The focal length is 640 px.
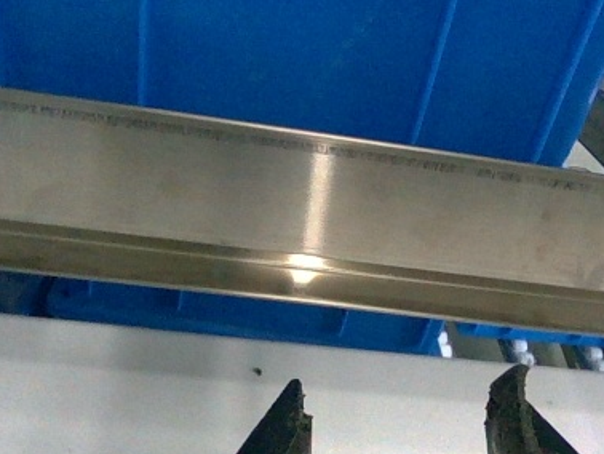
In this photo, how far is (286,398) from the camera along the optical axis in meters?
0.091

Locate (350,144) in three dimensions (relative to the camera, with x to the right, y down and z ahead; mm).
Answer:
(22, -37, 287)

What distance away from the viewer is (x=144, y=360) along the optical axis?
1.303ft

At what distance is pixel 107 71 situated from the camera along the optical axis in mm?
304

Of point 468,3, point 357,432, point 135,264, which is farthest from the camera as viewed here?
point 357,432

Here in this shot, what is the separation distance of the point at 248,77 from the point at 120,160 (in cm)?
7.0

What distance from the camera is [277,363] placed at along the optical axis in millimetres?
409

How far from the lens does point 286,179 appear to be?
0.296 metres

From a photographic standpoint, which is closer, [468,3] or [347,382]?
[468,3]

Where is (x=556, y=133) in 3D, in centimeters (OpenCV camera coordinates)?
(12.8, -4.7, 31.6)

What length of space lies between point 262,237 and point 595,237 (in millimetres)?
169

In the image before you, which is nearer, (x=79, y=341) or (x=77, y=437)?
(x=77, y=437)

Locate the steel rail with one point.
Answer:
[329,218]

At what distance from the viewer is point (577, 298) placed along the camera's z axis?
34.7cm

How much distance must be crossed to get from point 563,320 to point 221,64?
0.230 metres

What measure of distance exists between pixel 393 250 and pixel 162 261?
117 mm

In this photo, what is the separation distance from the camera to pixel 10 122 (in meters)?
0.282

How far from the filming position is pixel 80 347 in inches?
15.66
